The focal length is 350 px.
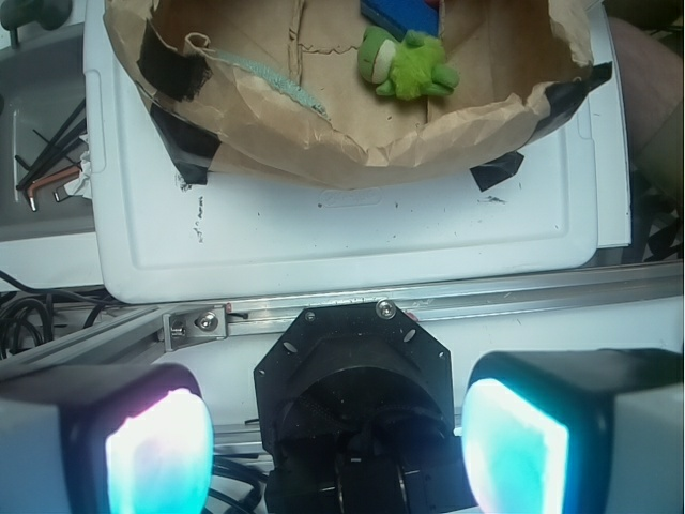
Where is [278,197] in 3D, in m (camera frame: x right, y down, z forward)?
(-0.041, -0.057, 0.310)

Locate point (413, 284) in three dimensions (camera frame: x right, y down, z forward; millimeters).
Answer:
(77, 19, 309)

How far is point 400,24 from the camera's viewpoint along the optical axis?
0.905 feet

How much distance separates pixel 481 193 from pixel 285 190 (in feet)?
0.565

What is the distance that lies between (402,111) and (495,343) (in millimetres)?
218

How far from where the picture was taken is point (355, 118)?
29.1 centimetres

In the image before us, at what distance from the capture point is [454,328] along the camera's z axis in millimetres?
312

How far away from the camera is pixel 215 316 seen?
0.307 meters

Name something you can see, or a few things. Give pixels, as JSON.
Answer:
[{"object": "metal rail", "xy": [514, 295]}]

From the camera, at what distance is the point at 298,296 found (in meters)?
0.310

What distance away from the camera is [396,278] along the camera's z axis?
0.308 metres

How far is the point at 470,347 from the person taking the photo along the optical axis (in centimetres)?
31.2

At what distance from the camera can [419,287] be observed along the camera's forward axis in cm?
30.9

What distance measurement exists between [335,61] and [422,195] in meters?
0.135
